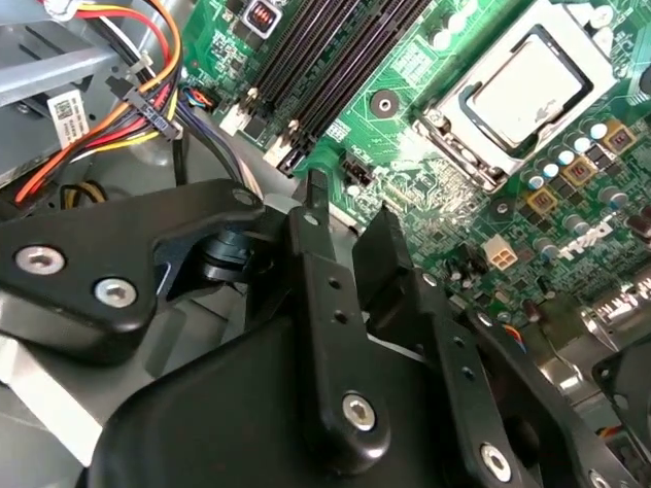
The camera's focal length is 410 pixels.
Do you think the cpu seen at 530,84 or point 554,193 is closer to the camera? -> the cpu seen at 530,84
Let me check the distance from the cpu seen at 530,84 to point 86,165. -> approximately 20.0 cm
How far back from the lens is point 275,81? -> approximately 15.9 cm
